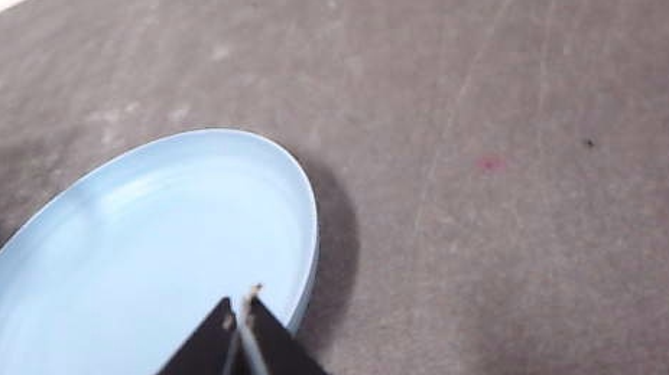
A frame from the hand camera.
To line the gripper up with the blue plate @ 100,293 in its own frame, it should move 7 cm left and 10 cm down.
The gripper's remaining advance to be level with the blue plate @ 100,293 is 17 cm.
